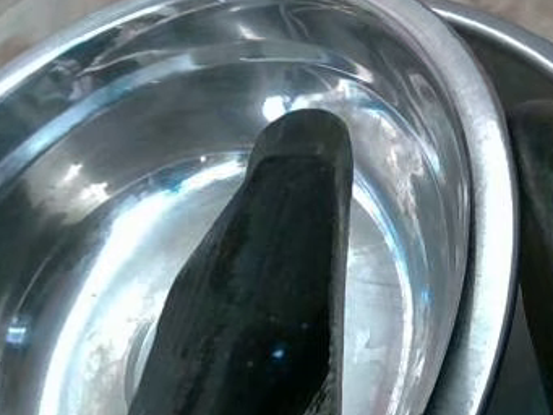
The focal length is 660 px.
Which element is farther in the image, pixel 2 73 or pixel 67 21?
pixel 67 21

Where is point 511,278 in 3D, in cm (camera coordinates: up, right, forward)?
(-0.8, 2.7, 7.2)

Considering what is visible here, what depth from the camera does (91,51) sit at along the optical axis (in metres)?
0.156

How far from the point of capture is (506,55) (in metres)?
0.139

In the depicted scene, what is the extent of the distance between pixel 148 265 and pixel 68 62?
0.051m

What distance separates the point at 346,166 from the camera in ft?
0.291

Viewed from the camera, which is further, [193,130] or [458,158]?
[193,130]

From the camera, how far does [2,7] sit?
320mm

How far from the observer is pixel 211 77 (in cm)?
15.8

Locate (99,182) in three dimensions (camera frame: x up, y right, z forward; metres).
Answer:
(0.007, -0.044, 0.172)

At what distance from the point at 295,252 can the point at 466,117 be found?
37 millimetres

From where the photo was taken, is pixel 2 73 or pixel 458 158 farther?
pixel 2 73

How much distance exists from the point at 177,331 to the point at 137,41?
106 millimetres

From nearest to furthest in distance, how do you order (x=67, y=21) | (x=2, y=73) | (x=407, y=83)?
(x=407, y=83) < (x=2, y=73) < (x=67, y=21)

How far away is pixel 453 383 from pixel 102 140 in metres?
0.121

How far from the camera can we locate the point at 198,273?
0.067 m

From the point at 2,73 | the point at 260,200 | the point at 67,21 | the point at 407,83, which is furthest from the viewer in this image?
the point at 67,21

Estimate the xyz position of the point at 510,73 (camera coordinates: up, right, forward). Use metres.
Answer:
(0.030, 0.052, 0.138)

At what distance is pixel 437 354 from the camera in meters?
0.075

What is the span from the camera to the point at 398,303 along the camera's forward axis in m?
0.129

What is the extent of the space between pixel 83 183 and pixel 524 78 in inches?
4.32

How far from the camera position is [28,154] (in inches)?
6.54
